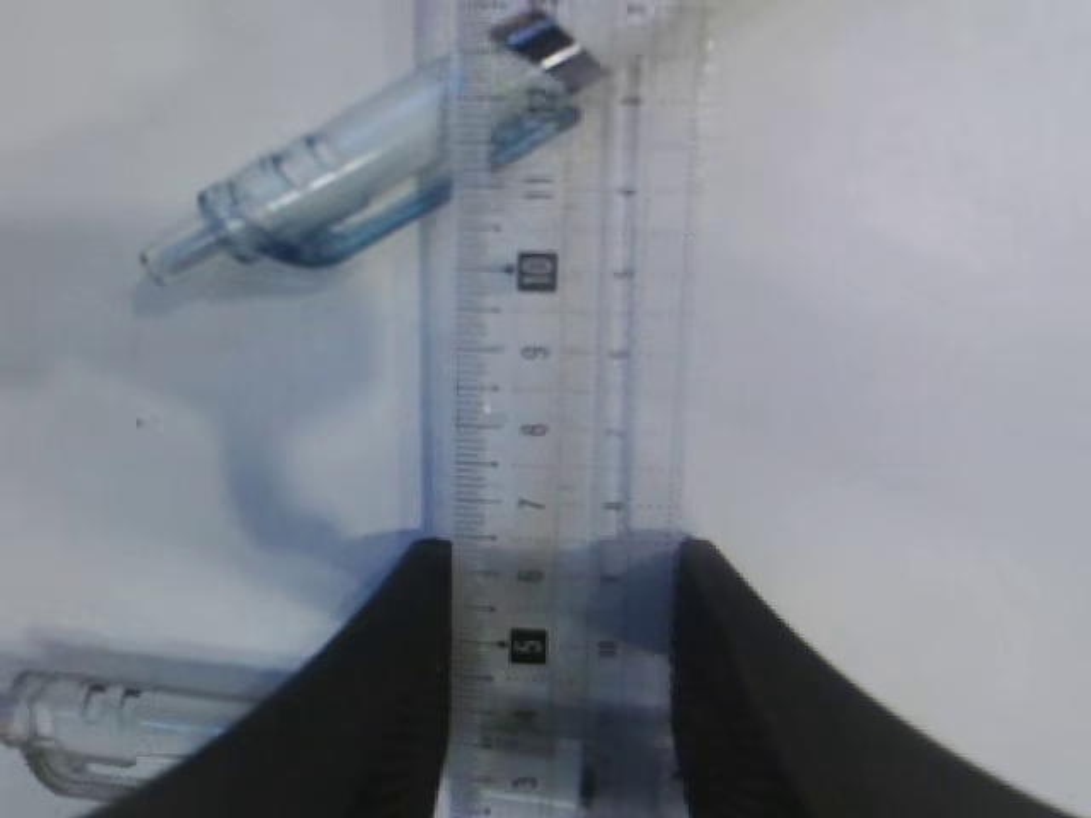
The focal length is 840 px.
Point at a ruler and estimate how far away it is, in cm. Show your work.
Position in the image: (554, 367)
Opposite edges: (429, 405), (682, 411)
Size in pixels = sqrt((682 - 429)^2 + (411 - 405)^2) = 253 px
Actual size: about 3.5 cm
Distance from the camera = focal length * actual size / size in pixels = 840 * 3.5 / 253 = 11.6 cm
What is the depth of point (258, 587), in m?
0.124
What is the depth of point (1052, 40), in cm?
10.8
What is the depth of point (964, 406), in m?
0.116
